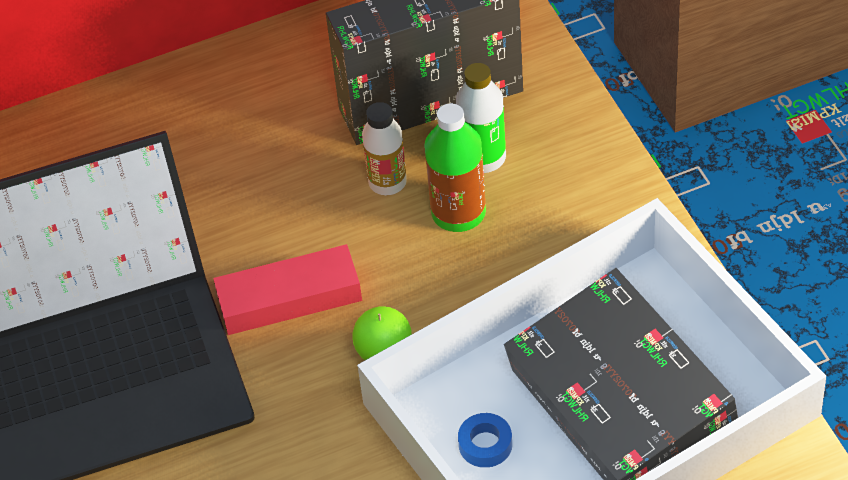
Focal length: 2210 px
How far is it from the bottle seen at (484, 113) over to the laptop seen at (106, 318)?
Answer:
Close to 0.49 m.
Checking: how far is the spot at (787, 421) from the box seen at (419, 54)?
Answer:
Approximately 0.62 m.
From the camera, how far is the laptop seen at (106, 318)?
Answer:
Looks like 2.53 m.
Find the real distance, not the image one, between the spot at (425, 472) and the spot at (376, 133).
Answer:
About 0.43 m.
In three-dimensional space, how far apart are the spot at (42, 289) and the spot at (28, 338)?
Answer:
Roughly 0.06 m.
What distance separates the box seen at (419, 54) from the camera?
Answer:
Estimated at 2.60 m.
